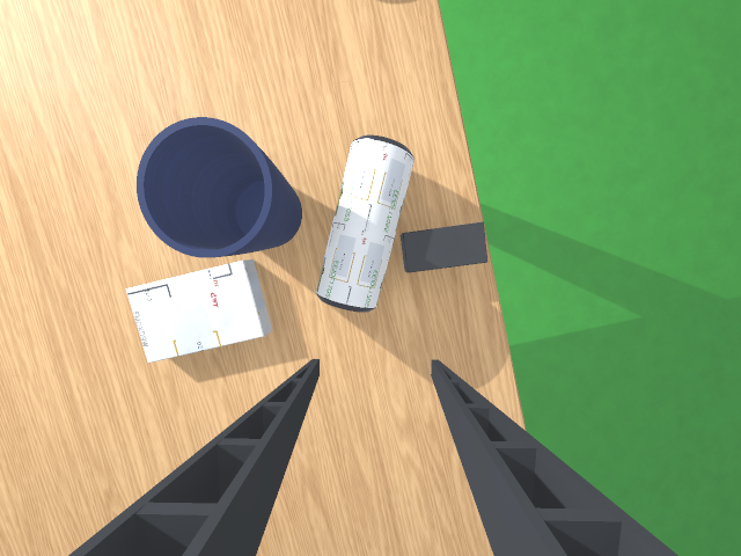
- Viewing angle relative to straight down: 5 deg
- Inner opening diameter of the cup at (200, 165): 7.3 cm
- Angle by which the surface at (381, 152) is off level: 1 deg
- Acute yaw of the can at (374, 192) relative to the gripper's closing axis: 76 deg
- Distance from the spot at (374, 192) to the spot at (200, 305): 18.2 cm
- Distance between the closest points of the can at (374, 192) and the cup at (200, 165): 3.1 cm
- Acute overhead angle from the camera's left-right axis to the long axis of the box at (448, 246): 8 deg
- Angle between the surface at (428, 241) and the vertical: 90 deg
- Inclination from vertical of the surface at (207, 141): 3 deg
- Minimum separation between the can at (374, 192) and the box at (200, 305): 5.7 cm
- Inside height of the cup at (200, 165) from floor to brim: 9.6 cm
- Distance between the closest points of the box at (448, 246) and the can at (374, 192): 0.5 cm
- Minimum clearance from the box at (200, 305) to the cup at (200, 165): 1.1 cm
